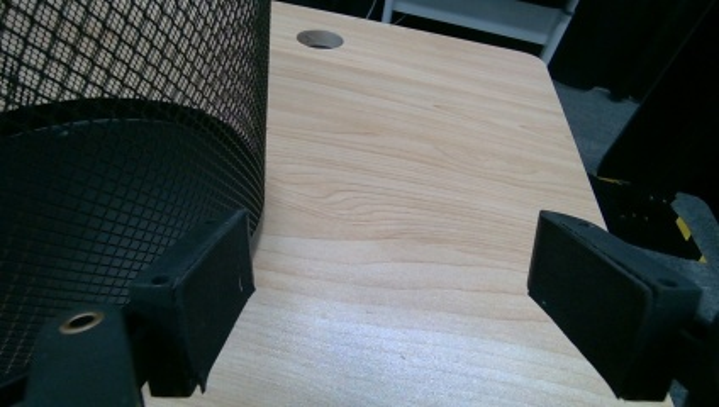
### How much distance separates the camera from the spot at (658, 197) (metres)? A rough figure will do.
1.14 metres

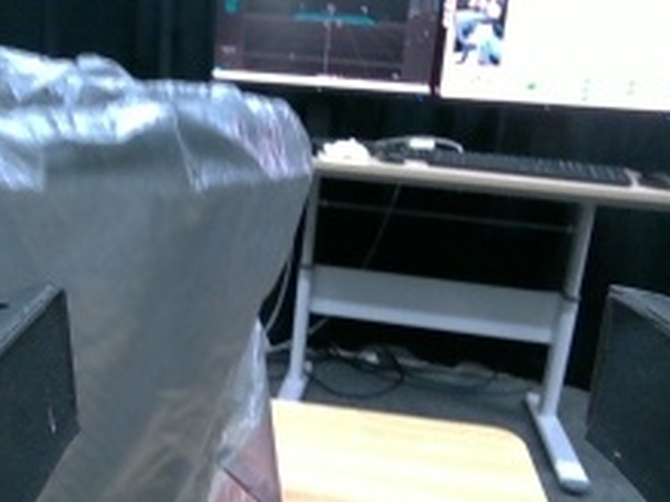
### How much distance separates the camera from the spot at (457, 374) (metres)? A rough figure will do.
2.22 metres

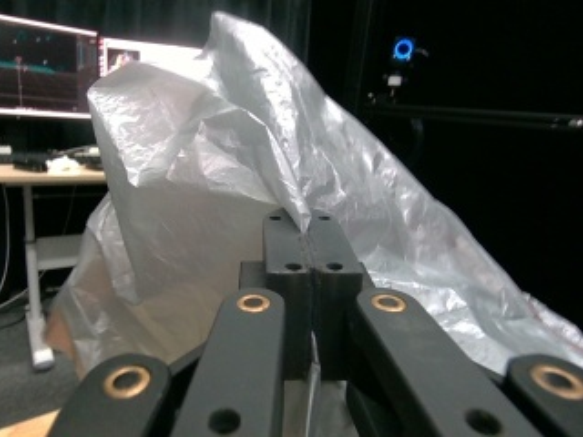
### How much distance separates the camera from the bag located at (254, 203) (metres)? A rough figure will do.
0.13 metres

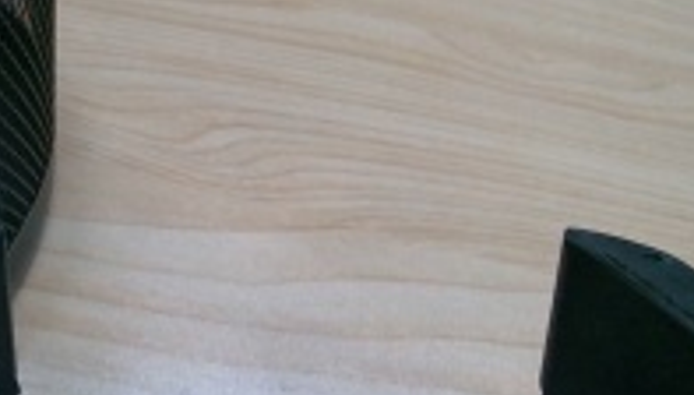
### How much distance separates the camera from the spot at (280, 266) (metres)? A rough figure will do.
0.18 metres

